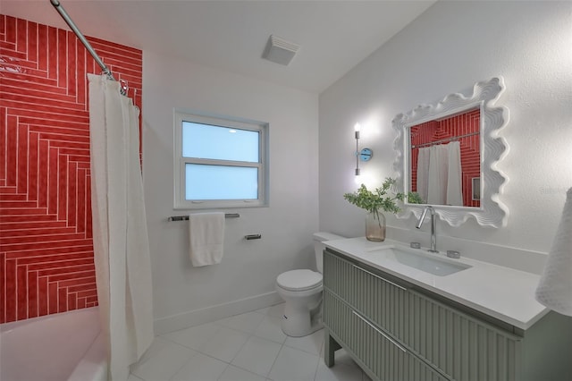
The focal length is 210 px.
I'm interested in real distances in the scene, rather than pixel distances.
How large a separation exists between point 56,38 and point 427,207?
2.78 meters

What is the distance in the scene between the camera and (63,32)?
1.49 metres

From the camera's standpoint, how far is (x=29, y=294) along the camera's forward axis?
1.41m

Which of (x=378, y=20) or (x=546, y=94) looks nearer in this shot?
(x=546, y=94)

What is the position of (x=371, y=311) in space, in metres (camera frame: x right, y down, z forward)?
(0.46, 0.65, 1.12)

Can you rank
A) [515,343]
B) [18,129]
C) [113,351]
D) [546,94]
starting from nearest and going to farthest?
[515,343], [546,94], [113,351], [18,129]

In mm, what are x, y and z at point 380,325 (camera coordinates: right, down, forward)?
(483, 694, 1062)

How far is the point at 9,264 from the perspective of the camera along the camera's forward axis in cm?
137

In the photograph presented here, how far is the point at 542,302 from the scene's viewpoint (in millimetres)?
468

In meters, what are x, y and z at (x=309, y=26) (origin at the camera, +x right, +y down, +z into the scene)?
(0.17, -1.16, 1.46)

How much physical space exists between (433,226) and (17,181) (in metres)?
2.68

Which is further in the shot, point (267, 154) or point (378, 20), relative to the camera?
point (267, 154)

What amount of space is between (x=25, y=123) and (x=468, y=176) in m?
2.80

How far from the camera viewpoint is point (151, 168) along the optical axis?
1.73 m

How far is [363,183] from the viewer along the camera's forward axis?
1.85 m

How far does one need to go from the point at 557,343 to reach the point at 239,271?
195 cm

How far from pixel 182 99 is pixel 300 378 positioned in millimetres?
2291

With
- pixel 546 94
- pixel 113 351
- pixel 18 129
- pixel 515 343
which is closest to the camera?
pixel 515 343

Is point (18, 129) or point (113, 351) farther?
point (18, 129)

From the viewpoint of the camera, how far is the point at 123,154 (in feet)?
4.00

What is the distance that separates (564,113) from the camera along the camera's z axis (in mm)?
861

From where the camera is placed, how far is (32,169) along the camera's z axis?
1.41m

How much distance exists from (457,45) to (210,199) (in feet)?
7.01
